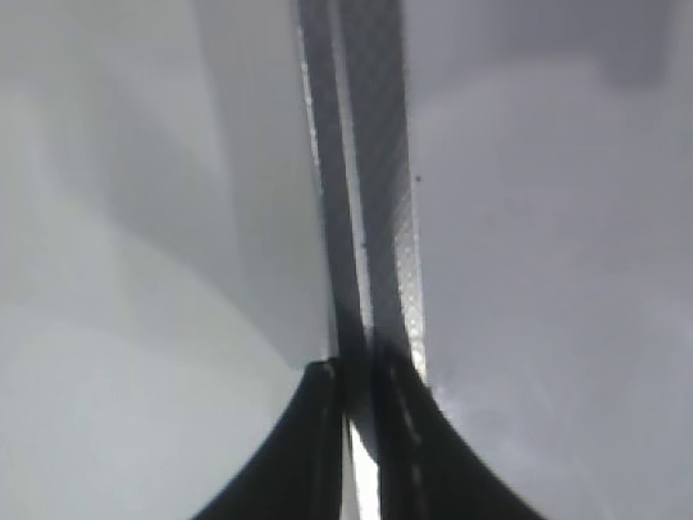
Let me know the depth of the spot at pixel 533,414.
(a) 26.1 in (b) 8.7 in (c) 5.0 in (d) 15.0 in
c
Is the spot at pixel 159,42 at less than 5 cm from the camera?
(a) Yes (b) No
b
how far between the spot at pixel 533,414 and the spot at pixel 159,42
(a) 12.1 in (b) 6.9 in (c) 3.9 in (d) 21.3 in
c
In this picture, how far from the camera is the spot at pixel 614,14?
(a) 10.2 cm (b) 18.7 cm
a
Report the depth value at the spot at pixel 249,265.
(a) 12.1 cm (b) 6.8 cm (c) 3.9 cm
a
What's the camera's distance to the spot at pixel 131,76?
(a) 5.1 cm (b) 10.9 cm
b
